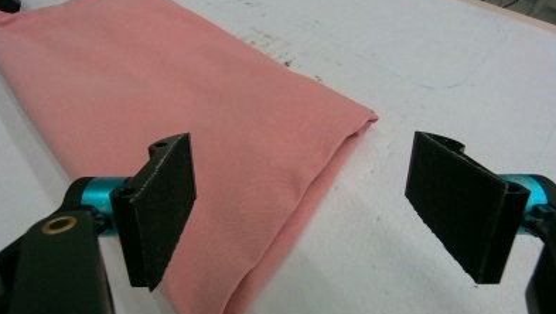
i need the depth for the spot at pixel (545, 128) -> 23.1 cm
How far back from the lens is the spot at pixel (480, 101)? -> 24.9 cm
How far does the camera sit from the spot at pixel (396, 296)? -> 14.6 cm
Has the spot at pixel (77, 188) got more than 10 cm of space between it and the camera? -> no
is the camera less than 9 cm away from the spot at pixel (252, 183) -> no
